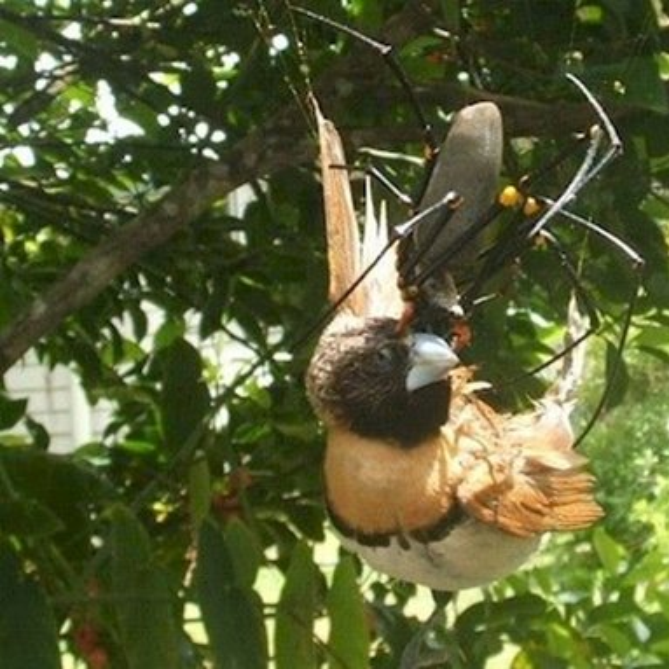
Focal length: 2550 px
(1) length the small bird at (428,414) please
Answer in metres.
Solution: approx. 0.118 meters
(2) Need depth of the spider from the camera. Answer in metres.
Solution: approx. 0.621 meters
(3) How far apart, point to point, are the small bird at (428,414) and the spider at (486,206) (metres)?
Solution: approx. 0.054 meters
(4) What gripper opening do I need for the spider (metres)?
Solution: approx. 0.082 meters
